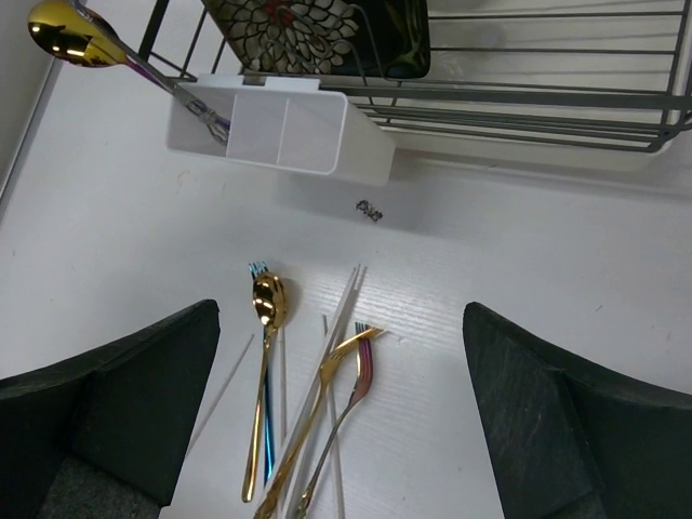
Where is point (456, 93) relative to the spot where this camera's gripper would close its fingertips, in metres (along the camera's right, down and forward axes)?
(0.062, -0.110, 0.087)

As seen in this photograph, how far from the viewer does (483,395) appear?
125 mm

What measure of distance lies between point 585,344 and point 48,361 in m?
0.584

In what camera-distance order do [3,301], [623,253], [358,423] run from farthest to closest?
[3,301], [358,423], [623,253]

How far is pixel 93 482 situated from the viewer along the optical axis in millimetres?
79

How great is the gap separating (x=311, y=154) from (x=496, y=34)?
0.206 m

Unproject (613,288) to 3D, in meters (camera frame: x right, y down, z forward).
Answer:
(0.192, 0.024, 0.313)

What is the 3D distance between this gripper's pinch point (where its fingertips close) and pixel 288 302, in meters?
0.263

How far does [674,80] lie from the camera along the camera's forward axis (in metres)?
0.293

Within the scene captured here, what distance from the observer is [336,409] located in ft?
1.214

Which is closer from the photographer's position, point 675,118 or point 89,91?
point 675,118

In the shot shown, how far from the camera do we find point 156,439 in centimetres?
10.4

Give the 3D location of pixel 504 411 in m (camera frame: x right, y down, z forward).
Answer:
(0.038, 0.040, 0.108)

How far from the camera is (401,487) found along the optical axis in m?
0.337

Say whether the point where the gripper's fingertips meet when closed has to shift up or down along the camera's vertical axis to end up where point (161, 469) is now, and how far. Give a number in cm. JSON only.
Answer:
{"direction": "down", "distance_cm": 3.5}

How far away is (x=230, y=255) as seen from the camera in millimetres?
445

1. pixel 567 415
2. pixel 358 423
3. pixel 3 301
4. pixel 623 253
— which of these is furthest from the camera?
pixel 3 301

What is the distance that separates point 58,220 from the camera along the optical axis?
55.8 cm

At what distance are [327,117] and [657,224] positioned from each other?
0.254 m

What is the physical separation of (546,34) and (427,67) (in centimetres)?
10.3

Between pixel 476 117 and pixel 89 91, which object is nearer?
pixel 476 117

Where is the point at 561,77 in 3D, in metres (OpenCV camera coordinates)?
(0.163, -0.142, 0.332)

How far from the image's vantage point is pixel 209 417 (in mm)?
414

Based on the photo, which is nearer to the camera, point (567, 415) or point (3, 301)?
point (567, 415)

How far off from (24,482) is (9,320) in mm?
635

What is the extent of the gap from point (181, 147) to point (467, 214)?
0.237 m

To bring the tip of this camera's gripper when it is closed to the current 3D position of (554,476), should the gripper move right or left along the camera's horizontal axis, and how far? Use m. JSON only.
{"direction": "right", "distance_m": 0.044}
